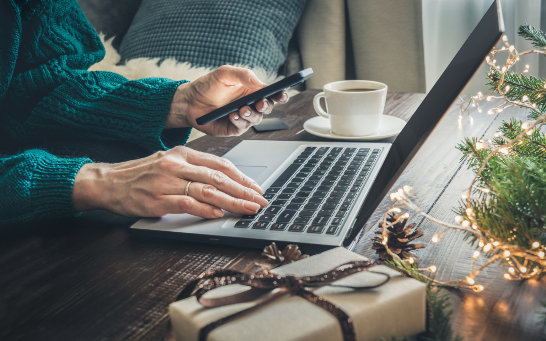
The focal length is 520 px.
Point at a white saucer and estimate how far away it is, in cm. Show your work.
Pixel: (383, 133)
Endpoints: (303, 128), (405, 125)
Apparent size = √((405 - 303)² + (128 - 125)²) = 102 px
Physical size ≈ 14.2 cm
Distance = focal length × physical size / apparent size = 520 × 14.2 / 102 = 72.4 cm
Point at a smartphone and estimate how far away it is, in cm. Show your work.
Pixel: (255, 96)
Endpoints: (197, 122), (312, 71)
Apparent size = √((312 - 197)² + (122 - 71)²) = 126 px
Physical size ≈ 15.3 cm
Distance = focal length × physical size / apparent size = 520 × 15.3 / 126 = 63.1 cm
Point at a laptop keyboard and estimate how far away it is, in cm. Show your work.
Pixel: (314, 191)
Endpoints: (239, 227), (381, 149)
Apparent size = √((381 - 239)² + (227 - 149)²) = 162 px
Physical size ≈ 16.3 cm
Distance = focal length × physical size / apparent size = 520 × 16.3 / 162 = 52.3 cm
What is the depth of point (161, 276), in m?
0.431
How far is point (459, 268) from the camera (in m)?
0.410
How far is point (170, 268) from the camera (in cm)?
44.0
